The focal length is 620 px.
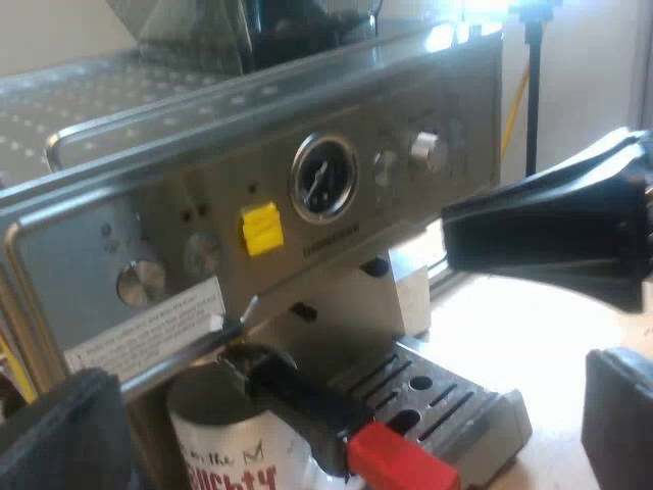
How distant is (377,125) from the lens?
32.0 centimetres

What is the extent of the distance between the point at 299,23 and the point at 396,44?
0.055 metres

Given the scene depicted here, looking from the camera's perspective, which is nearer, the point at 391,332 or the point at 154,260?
the point at 154,260

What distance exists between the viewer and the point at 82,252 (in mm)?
227

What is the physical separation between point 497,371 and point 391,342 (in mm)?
114

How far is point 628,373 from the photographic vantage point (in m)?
0.102

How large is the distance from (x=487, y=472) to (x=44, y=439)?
0.419 m

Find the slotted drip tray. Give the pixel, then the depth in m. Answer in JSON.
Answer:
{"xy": [449, 397], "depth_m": 0.481}

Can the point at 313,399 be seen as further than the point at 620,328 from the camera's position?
No

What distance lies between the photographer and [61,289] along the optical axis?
0.225m

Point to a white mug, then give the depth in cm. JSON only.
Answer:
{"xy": [229, 459], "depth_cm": 35.5}

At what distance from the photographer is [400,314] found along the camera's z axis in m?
0.566

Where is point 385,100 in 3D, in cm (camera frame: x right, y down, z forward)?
(2.6, -8.2, 31.9)

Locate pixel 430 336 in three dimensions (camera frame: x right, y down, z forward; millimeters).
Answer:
(100, 80, 649)

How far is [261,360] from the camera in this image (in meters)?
0.318

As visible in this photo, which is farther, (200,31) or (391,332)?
(391,332)

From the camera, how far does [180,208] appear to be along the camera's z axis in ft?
0.822

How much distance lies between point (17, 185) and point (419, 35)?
0.243 m

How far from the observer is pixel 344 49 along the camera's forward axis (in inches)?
13.02
